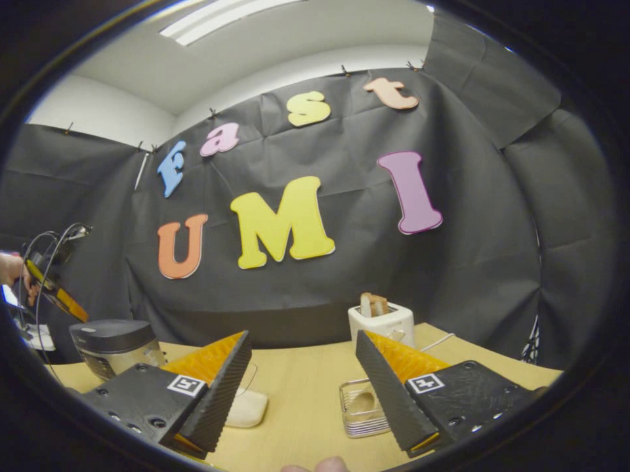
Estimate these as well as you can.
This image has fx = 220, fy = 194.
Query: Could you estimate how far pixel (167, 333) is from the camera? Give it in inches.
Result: Roughly 29.6 in.
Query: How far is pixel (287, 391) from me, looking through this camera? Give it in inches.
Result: I'd say 14.4 in.
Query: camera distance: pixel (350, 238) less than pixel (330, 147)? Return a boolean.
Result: True
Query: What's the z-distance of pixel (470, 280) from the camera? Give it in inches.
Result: I'd say 22.5 in.
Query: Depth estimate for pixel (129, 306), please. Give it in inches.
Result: It's 32.1 in away.
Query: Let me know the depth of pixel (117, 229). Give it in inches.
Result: Close to 34.3 in.
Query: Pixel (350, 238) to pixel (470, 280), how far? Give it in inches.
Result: Straight line: 17.7 in.
